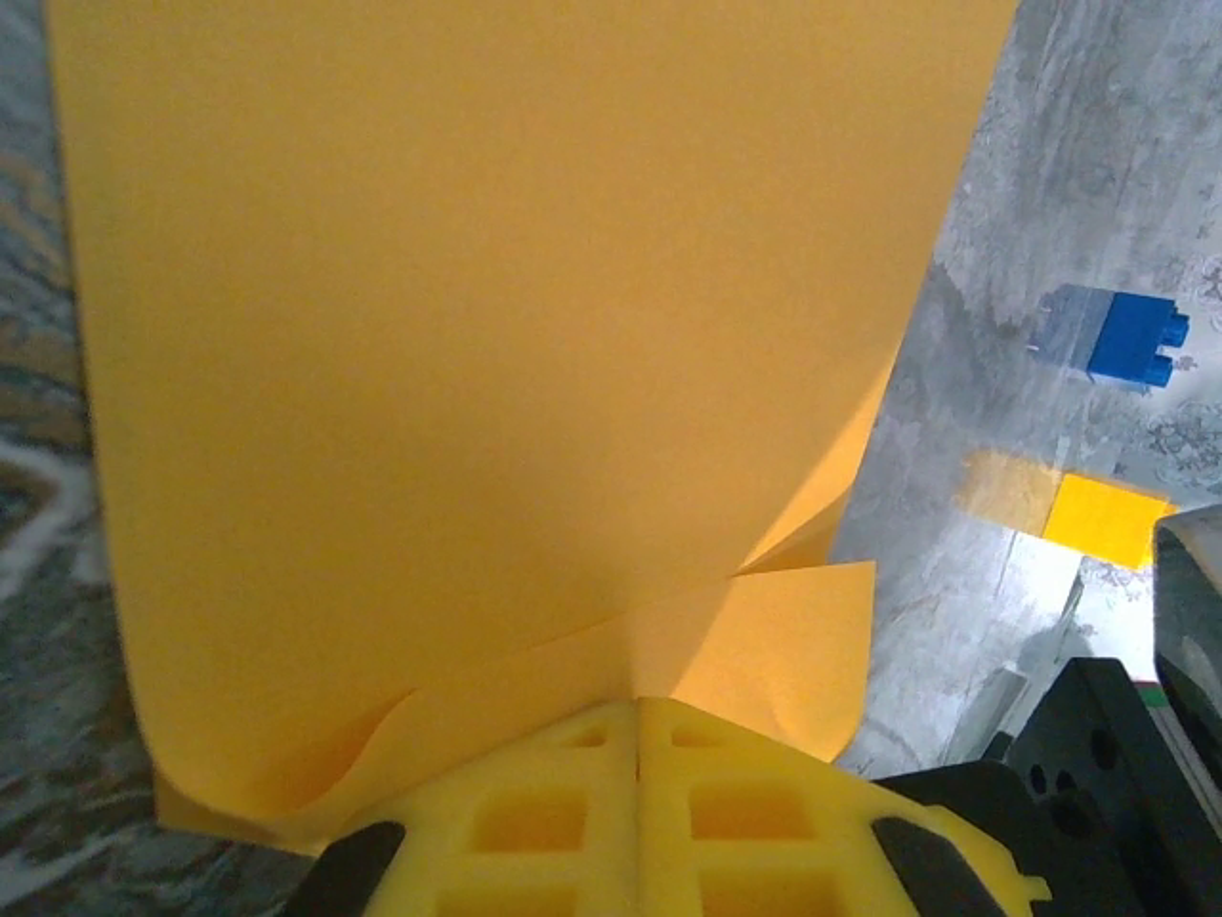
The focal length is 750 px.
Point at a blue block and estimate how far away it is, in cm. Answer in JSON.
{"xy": [1142, 323], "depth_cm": 27.7}
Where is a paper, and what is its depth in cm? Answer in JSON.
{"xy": [493, 314], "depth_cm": 6.0}
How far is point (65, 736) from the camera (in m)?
0.04
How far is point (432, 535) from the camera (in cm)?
6.2
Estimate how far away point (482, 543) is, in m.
0.07
